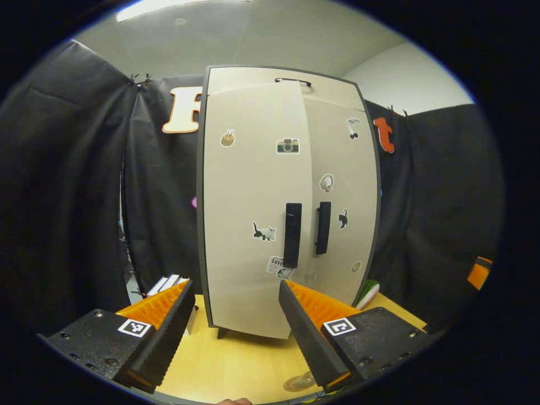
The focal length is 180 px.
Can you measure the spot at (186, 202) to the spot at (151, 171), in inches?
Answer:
9.3 inches
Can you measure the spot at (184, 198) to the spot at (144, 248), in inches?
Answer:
13.1 inches
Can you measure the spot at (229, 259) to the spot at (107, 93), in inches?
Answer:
34.8 inches
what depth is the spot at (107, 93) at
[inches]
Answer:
14.5 inches
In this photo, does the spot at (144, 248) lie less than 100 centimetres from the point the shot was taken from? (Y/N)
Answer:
Y
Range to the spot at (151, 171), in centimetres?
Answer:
66.9 centimetres
